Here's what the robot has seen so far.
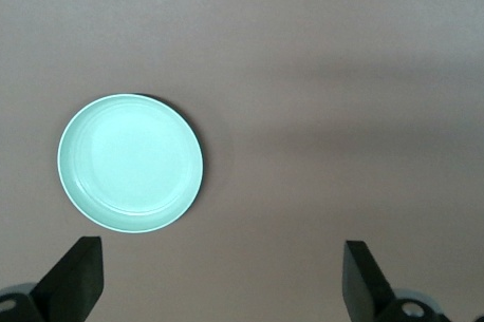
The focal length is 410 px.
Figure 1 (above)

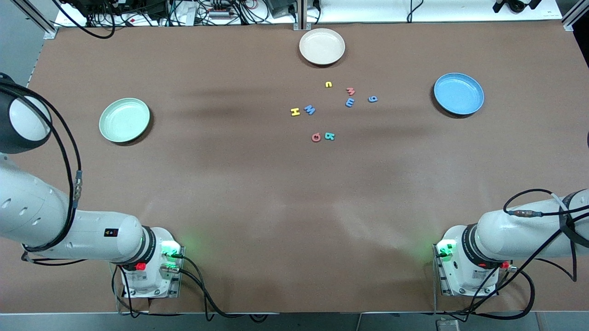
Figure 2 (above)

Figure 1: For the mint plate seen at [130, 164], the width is 199 mm.
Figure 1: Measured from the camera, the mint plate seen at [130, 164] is 583 mm away.
